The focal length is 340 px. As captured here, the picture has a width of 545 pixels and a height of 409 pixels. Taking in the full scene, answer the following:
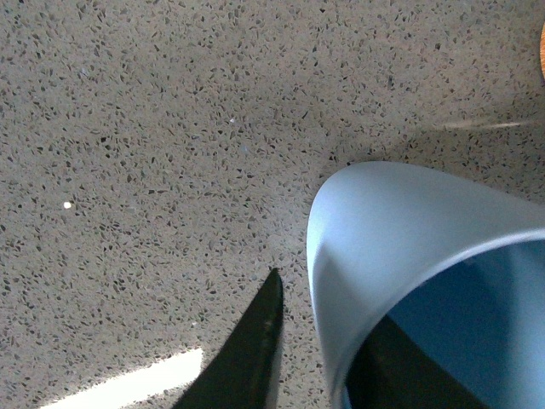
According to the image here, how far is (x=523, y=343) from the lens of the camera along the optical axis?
0.107 metres

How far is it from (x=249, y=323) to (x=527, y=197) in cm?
18.3

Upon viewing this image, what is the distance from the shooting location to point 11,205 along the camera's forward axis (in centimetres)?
15.7

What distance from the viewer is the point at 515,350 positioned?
10.8 cm

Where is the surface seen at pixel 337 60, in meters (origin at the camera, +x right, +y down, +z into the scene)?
(0.031, -0.072, 0.163)

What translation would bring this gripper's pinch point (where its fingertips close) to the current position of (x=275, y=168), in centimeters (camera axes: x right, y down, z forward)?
(-0.7, -4.2, 6.6)

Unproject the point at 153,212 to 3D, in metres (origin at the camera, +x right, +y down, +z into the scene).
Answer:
(-0.057, 0.001, 0.164)

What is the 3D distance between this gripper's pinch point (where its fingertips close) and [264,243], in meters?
0.072

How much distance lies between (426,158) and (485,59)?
5.8cm

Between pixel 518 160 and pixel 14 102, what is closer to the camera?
pixel 14 102

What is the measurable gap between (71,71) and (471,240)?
0.170 m

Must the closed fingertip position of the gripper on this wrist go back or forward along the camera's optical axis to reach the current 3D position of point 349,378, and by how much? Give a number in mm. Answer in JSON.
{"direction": "back", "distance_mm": 18}

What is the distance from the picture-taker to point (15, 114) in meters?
0.152

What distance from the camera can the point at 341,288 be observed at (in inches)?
3.45

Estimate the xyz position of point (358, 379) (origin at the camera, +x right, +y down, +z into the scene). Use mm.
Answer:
(20, 40, 79)

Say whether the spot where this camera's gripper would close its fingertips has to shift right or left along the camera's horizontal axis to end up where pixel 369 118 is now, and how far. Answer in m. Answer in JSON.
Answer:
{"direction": "right", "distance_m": 0.039}

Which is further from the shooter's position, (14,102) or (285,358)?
(285,358)

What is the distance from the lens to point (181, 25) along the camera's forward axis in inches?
6.09

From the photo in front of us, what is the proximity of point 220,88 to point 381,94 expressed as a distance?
0.079 m

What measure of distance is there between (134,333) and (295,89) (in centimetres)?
14.6

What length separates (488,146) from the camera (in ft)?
0.580

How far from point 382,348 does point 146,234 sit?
129mm

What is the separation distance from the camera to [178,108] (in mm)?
159

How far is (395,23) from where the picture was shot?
0.536 feet
